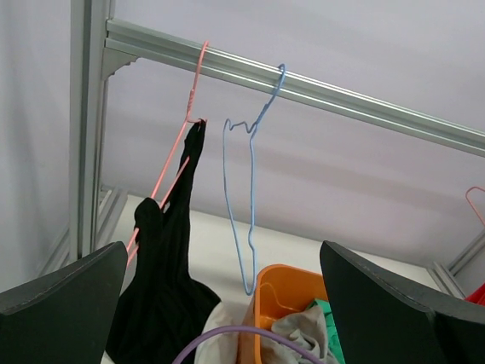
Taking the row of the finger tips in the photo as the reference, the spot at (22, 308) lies below it.
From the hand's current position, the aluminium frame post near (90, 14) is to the left.
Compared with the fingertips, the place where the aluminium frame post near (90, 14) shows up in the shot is higher.
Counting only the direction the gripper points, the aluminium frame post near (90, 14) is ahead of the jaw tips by 0.329 m.
